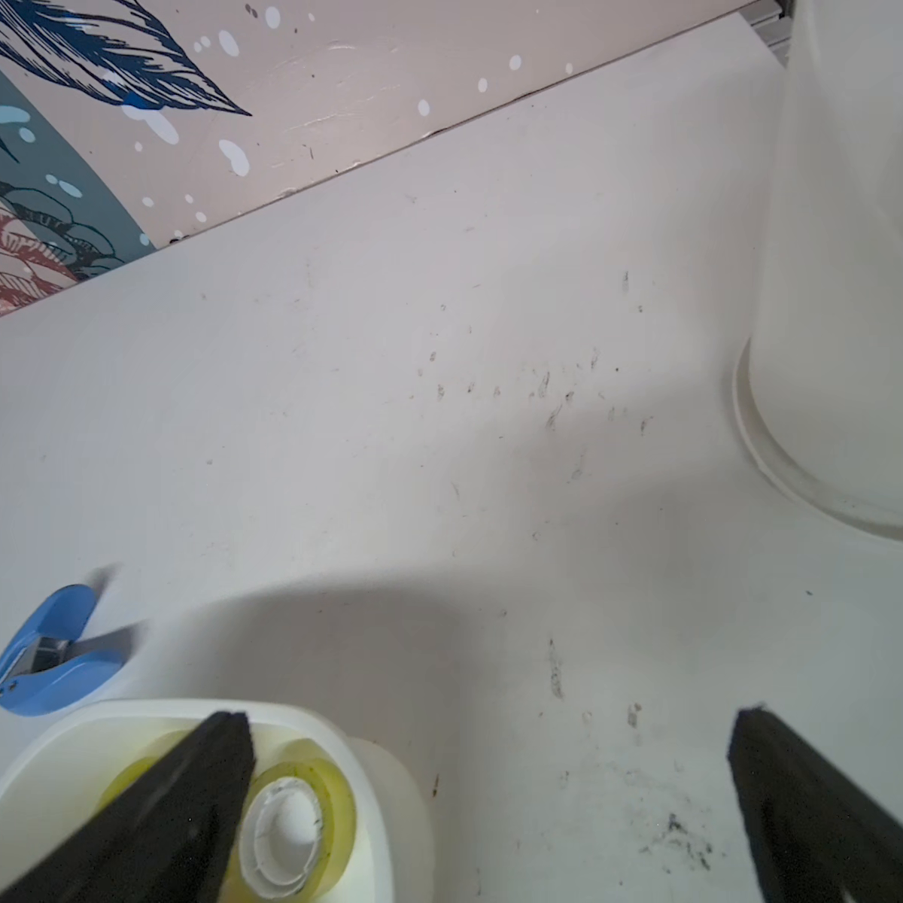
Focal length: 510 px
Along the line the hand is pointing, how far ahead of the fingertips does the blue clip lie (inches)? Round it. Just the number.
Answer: 4
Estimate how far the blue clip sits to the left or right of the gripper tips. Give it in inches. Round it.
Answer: left: 9
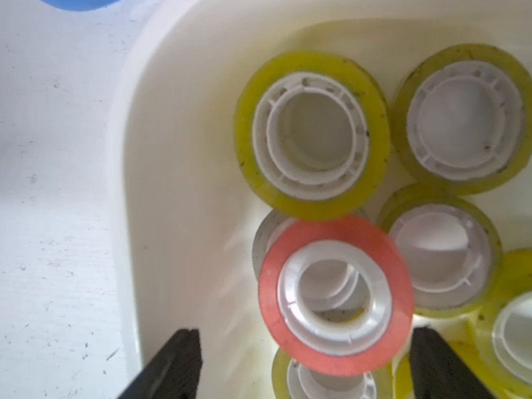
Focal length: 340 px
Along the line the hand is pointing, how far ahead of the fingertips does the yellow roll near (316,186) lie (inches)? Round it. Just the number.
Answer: 1
